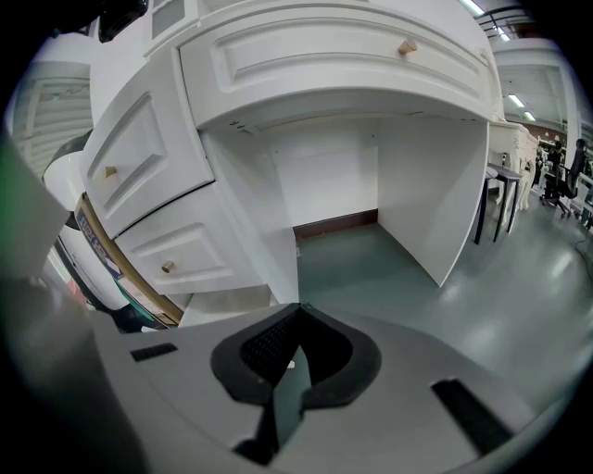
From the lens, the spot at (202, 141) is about 14 cm away.
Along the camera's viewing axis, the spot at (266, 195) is 42 cm out.
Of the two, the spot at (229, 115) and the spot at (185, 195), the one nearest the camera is the spot at (229, 115).
